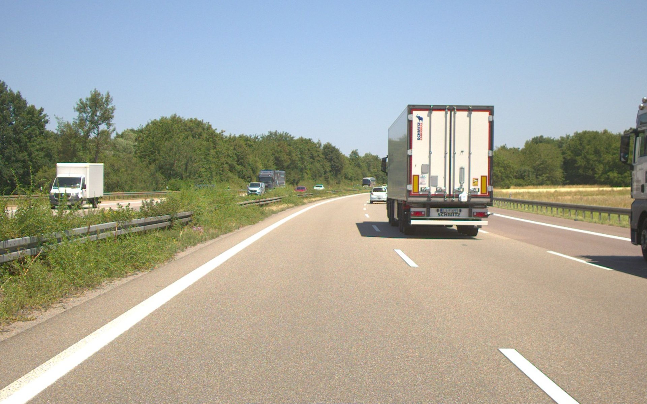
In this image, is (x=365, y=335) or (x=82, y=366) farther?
(x=365, y=335)

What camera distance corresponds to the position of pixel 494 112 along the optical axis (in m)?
33.6

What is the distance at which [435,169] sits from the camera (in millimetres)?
33677

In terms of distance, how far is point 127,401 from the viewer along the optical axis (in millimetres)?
8107

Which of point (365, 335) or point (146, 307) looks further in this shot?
point (146, 307)

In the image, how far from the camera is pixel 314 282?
17929 millimetres

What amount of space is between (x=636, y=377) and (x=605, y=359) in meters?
0.89

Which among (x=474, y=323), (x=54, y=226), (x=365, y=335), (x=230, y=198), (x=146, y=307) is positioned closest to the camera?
(x=365, y=335)

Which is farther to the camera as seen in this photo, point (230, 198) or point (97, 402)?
point (230, 198)

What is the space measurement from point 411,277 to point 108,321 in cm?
748

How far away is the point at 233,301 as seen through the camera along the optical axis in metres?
15.0

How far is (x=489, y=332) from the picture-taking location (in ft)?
39.7

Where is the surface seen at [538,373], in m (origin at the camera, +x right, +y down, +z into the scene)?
(1.78, 1.44, 9.50)

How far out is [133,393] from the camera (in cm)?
848

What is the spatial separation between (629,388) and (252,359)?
318 centimetres

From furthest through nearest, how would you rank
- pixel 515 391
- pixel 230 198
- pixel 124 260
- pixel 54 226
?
pixel 230 198
pixel 124 260
pixel 54 226
pixel 515 391

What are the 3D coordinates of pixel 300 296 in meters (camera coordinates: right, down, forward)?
(-0.29, 1.35, 15.91)

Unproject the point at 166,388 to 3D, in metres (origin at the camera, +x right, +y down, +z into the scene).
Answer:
(-1.17, 1.43, 8.76)

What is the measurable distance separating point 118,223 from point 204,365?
14609 millimetres

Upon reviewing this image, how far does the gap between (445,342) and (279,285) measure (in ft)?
21.4

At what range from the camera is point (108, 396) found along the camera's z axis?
8.37 meters

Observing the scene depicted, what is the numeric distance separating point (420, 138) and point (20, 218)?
17.5m

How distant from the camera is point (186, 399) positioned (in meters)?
8.17
